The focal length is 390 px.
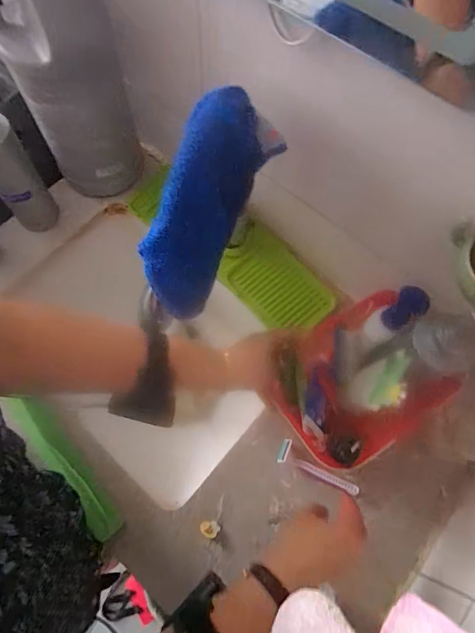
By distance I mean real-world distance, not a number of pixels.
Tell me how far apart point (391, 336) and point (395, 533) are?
263 millimetres

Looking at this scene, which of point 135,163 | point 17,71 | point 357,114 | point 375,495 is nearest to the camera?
point 357,114

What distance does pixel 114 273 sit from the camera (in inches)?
39.19

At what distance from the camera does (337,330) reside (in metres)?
0.521

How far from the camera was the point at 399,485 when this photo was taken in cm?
54.2

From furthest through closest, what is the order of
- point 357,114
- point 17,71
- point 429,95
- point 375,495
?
point 375,495
point 17,71
point 357,114
point 429,95

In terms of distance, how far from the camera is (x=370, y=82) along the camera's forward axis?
38.1cm

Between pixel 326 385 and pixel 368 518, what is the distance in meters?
0.195

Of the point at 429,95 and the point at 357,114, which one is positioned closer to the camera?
the point at 429,95

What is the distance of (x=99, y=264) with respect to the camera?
0.986 metres

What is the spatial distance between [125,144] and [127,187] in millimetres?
70

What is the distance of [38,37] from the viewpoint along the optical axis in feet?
1.492

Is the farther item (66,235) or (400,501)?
(66,235)

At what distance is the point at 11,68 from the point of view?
0.487 meters

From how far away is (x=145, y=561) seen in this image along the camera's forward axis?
49.5cm

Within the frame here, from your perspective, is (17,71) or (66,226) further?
(66,226)

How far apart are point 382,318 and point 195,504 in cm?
35.7

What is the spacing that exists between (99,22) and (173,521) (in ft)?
2.166

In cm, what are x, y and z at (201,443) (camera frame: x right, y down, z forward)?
(-5.0, 17.9, 54.0)

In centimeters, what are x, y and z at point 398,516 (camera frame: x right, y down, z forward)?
(21.5, 27.0, 52.2)

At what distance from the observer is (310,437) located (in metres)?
0.460

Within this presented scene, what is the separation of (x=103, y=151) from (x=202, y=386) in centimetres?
41.1

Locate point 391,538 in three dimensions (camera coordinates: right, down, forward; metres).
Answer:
(0.202, 0.293, 0.509)
